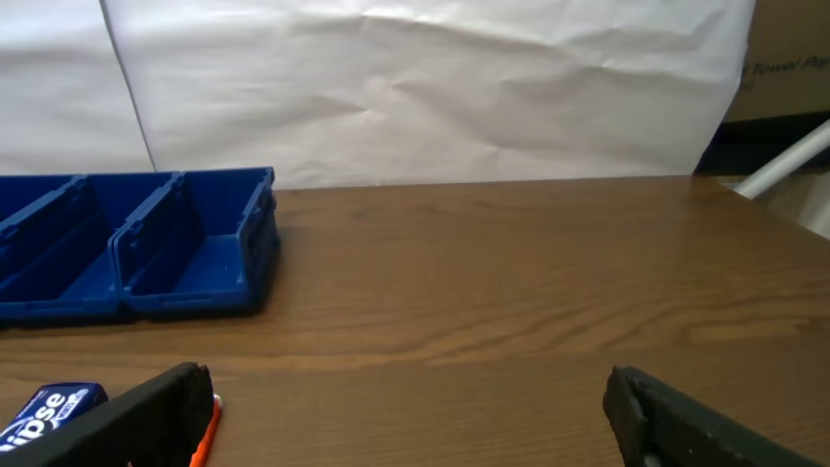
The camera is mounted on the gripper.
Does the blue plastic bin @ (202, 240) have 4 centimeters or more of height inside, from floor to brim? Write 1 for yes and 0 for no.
1
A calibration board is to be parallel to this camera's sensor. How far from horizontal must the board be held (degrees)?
Roughly 61 degrees.
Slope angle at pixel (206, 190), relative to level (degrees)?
Roughly 88 degrees.
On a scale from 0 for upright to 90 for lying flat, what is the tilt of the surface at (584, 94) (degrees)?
Roughly 3 degrees.
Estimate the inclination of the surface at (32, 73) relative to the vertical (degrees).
Roughly 1 degree.
